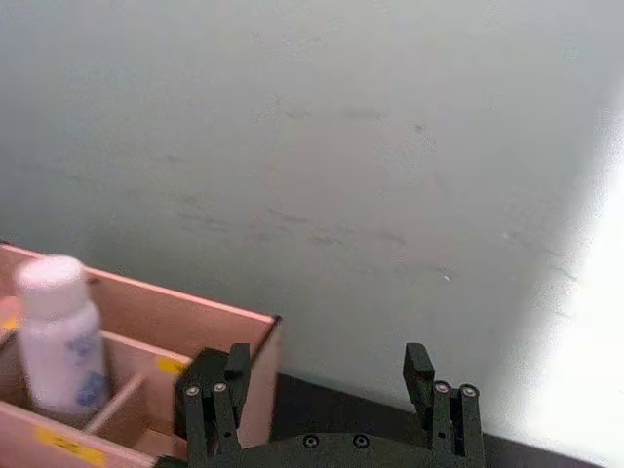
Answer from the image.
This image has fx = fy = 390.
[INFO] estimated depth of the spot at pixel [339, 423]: 14.8 inches.
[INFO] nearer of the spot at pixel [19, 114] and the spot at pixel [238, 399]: The spot at pixel [238, 399].
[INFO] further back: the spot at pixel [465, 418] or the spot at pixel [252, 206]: The spot at pixel [252, 206].
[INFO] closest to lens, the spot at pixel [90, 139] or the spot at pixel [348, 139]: The spot at pixel [348, 139].
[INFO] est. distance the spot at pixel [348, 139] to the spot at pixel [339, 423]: 10.7 inches.
